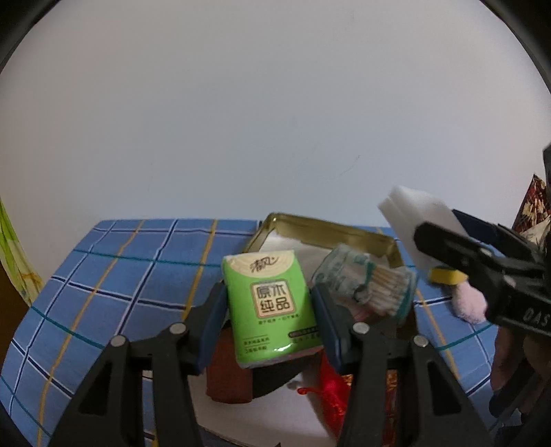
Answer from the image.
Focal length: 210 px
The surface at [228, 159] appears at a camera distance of 32.9 cm.
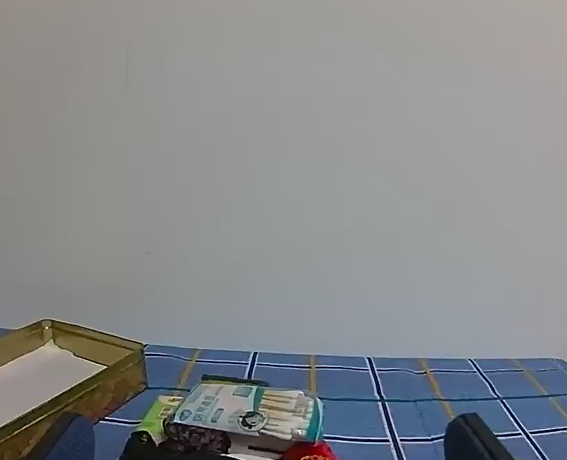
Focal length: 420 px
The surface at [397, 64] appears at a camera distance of 52.4 cm.
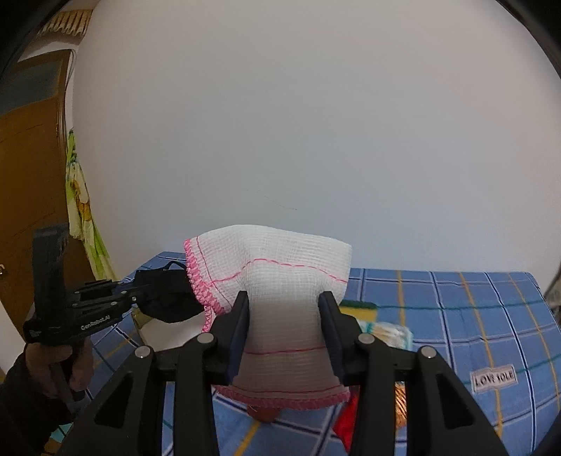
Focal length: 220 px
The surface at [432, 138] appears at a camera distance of 29.6 cm.
